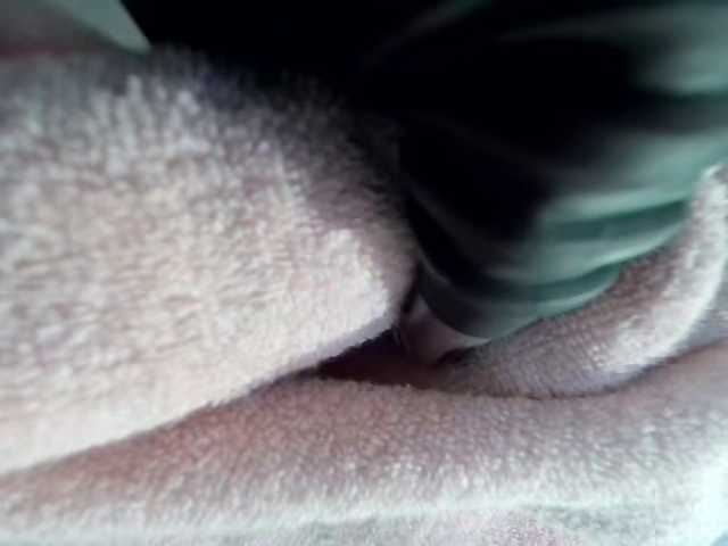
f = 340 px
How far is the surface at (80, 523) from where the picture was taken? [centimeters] 8.0 centimeters
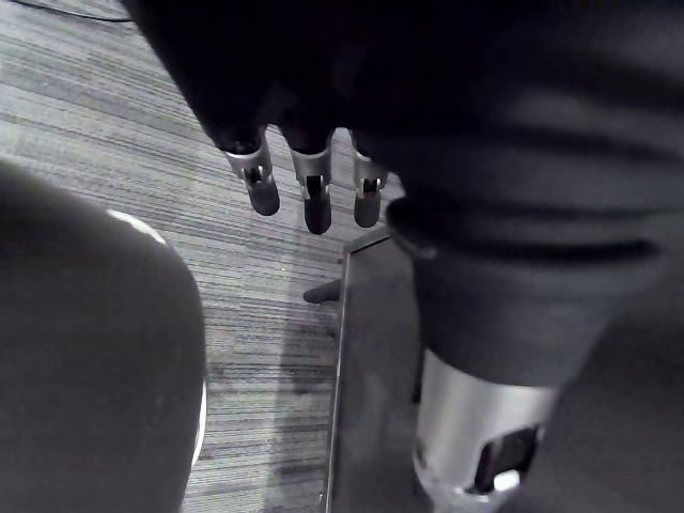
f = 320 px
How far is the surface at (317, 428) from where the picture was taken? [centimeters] 62.3 centimeters
